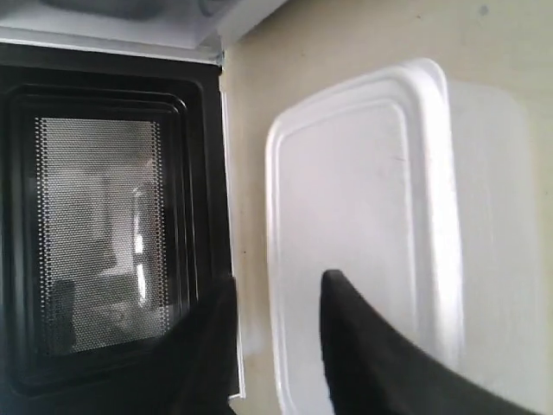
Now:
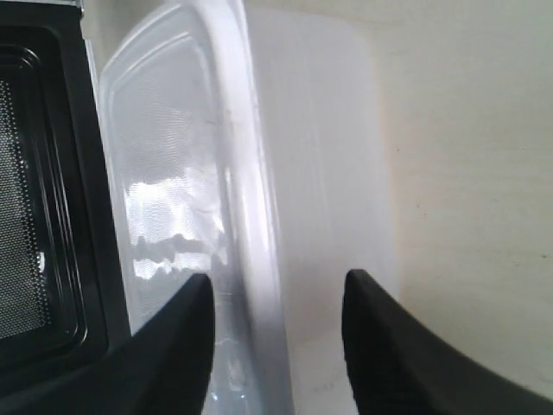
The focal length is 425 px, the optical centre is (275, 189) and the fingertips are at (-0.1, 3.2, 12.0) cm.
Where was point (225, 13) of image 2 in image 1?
[428, 82]
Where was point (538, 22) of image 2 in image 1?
out of view
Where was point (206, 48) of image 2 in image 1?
[406, 107]
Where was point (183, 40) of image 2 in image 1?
[379, 100]
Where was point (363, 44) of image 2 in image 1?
[519, 109]
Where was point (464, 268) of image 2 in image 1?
out of view
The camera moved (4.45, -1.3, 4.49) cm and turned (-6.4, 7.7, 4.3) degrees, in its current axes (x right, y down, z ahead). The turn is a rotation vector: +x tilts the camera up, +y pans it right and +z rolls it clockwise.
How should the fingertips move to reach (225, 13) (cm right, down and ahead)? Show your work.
Match in image 1: (428, 82)
Lens distortion: small
Without the rotation = (428, 82) rotated by (6.4, -7.7, -4.3) degrees = (360, 26)
Disparity in x = 360 - 225 = 135 px
Pixels from centre = 360 - 275 = 85 px
Depth = (focal length * move right - pixels from centre * move ahead) / disparity = (425 * 4.45 - 85 * 4.49) / 135 = (1891.25 - 381.65) / 135 = 1509.6 / 135 = 11.2 cm
Right of the camera = (x - centre x) * depth / focal length = (225 - 275) * 11.2 / 425 = -1.3 cm
Down from the camera = (y - centre y) * depth / focal length = (13 - 189) * 11.2 / 425 = -4.6 cm
From the fingertips = (right, down, depth) - fingertips = (-1.3, -4.6, 11.2) - (-0.1, 3.2, 12.0) = (-1.2, -7.8, -0.8) cm
Between the fingers? no
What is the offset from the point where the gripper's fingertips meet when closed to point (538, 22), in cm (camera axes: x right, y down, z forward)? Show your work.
Match in image 1: out of view, so can't triangulate
Depth: about 10.3 cm
Right of the camera = (x - centre x) * depth / focal length = (538 - 275) * 10.3 / 425 = 6.4 cm
Down from the camera = (y - centre y) * depth / focal length = (22 - 189) * 10.3 / 425 = -4.0 cm
From the fingertips = (right, down, depth) - fingertips = (6.4, -4.0, 10.3) - (-0.1, 3.2, 12.0) = (6.5, -7.2, -1.7) cm
Between the fingers? no
